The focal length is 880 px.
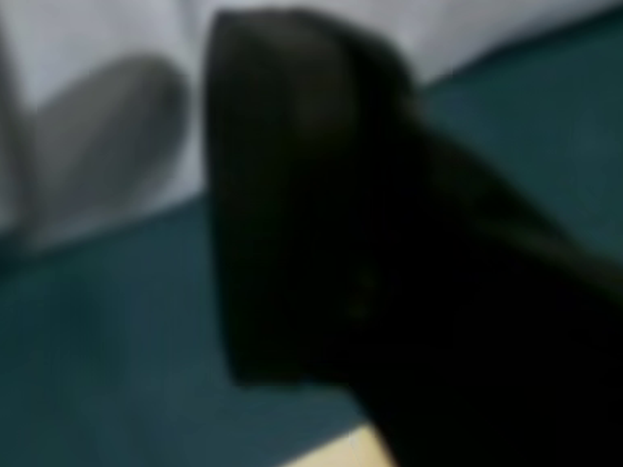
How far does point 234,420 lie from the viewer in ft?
0.56

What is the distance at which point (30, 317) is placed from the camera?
0.13 m

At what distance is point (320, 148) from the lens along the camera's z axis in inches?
3.24

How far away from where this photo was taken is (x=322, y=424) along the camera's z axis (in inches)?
7.26

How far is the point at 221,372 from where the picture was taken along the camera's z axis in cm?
16.4

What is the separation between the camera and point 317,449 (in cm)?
18.6

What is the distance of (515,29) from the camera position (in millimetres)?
165

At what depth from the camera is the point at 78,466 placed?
14.9 cm

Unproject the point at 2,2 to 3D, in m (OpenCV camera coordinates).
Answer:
(-0.038, -0.029, 0.102)

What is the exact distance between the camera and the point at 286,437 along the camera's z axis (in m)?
0.18

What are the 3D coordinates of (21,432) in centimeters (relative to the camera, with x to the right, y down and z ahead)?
(-4.6, 3.3, 13.9)

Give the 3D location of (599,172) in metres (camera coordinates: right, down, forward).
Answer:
(0.061, -0.014, 0.221)
